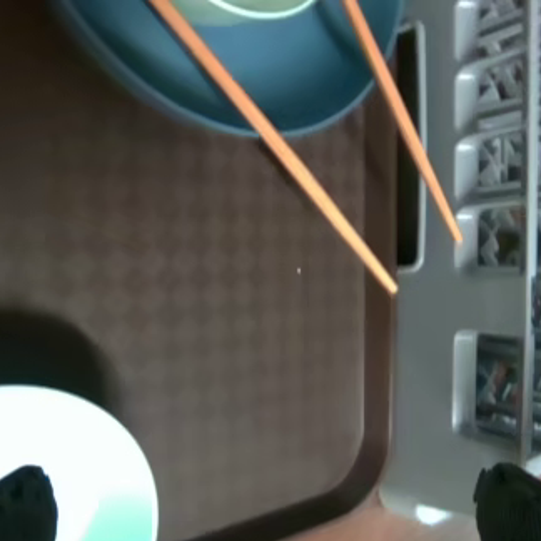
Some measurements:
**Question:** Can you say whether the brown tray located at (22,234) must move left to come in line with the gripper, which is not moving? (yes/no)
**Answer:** No

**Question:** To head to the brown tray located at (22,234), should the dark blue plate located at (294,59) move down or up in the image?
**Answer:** Down

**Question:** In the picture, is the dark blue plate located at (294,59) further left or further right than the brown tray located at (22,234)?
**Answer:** Right

